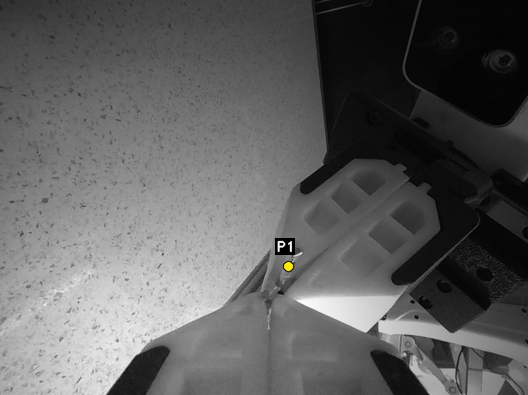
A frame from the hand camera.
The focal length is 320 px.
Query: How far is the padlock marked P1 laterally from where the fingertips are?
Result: Right by 0.6cm
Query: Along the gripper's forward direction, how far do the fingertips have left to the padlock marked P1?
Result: 1.2cm
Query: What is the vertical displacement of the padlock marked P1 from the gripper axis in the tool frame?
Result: Up by 0.8cm
